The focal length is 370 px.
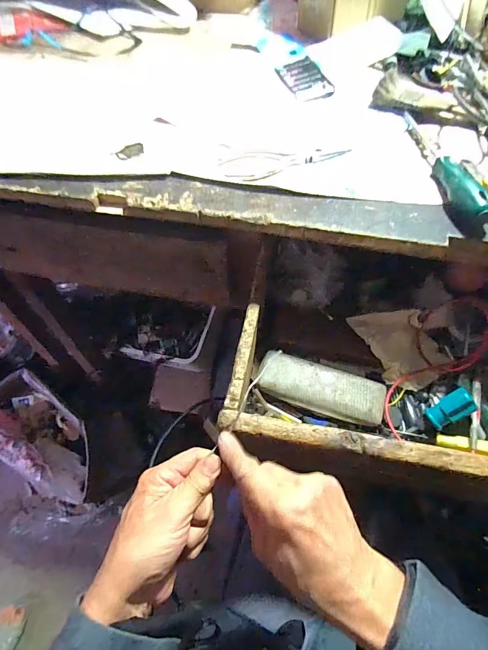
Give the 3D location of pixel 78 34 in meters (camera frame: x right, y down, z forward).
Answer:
(-0.262, -0.462, 0.582)

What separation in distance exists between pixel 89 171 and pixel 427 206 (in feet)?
1.227

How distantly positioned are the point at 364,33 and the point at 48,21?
539mm

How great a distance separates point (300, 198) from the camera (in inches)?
15.27

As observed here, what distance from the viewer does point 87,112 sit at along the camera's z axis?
0.487m

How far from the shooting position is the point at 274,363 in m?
0.443

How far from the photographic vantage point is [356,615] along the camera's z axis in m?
0.257

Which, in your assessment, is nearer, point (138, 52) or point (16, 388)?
point (138, 52)

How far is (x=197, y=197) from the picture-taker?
0.392 m

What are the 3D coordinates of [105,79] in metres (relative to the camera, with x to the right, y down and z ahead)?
(-0.201, -0.357, 0.532)

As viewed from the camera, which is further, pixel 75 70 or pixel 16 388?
pixel 16 388

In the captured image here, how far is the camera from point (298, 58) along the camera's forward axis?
1.748 ft

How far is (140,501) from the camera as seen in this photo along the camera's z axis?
0.304 m

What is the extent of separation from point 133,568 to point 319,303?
1.122 feet

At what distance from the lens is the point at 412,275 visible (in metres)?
0.479

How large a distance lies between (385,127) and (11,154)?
461mm

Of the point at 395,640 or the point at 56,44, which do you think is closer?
the point at 395,640

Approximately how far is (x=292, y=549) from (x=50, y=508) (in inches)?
35.62

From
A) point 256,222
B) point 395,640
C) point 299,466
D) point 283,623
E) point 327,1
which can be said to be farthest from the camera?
point 299,466

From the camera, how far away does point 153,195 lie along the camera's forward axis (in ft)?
1.299

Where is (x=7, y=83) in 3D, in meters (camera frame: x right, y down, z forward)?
(-0.349, -0.357, 0.541)

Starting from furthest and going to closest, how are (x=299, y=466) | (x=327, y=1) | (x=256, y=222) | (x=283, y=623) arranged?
(x=299, y=466) > (x=327, y=1) > (x=283, y=623) > (x=256, y=222)

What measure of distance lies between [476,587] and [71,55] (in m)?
1.209
